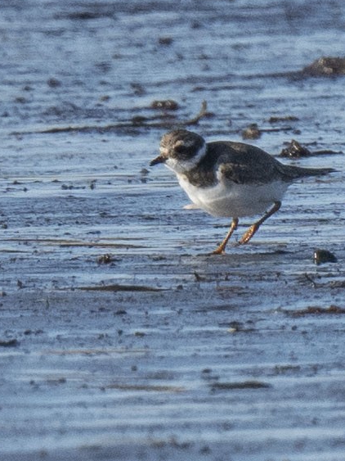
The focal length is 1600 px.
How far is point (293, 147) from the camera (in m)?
10.281
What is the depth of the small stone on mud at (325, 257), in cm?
744.5
